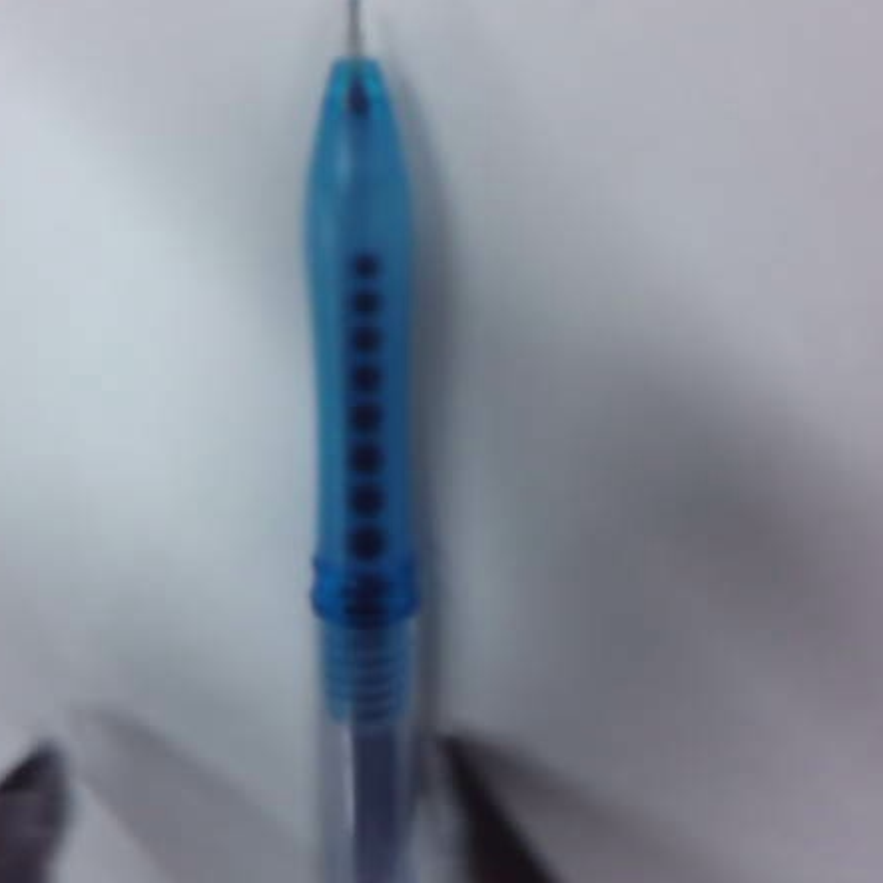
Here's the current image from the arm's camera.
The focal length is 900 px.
Is the pen near 357,186 inside 30 mm of the manipulator's finger tips? Format: JSON Answer: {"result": false}
